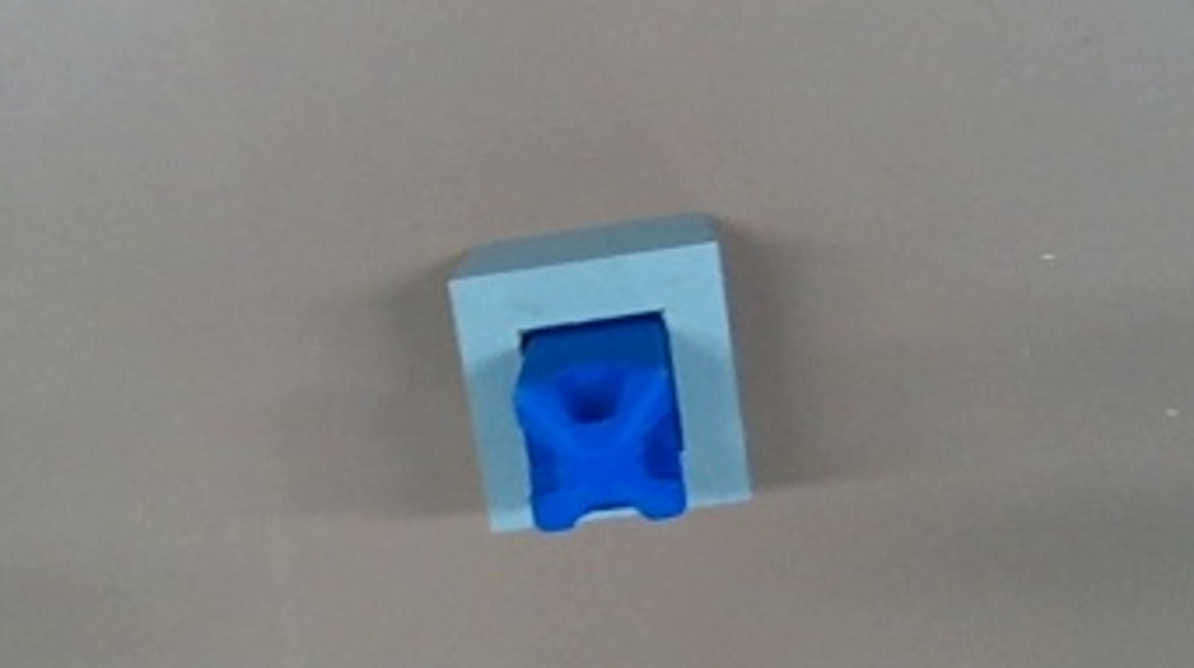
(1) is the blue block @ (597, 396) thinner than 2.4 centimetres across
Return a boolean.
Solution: False
